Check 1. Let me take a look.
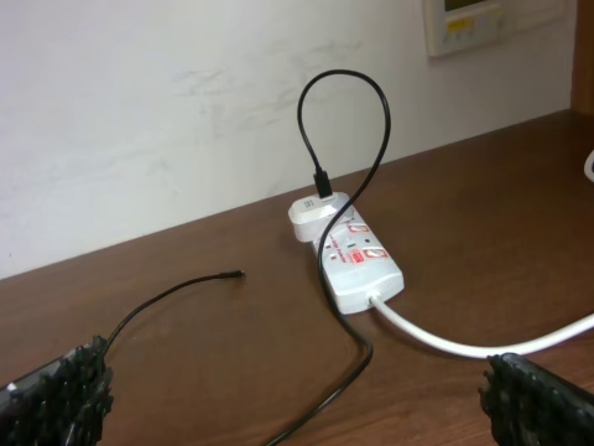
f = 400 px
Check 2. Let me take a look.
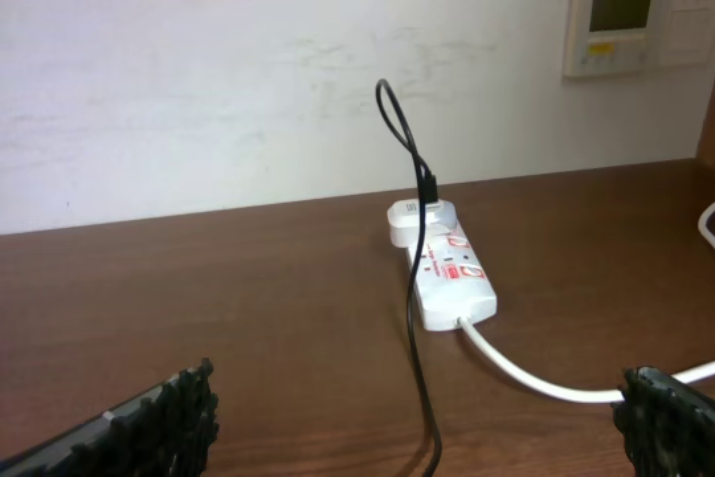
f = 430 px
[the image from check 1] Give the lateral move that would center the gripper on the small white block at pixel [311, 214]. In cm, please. Right: 0.9 cm
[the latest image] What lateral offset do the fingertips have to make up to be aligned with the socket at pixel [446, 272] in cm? Right: 2.3 cm
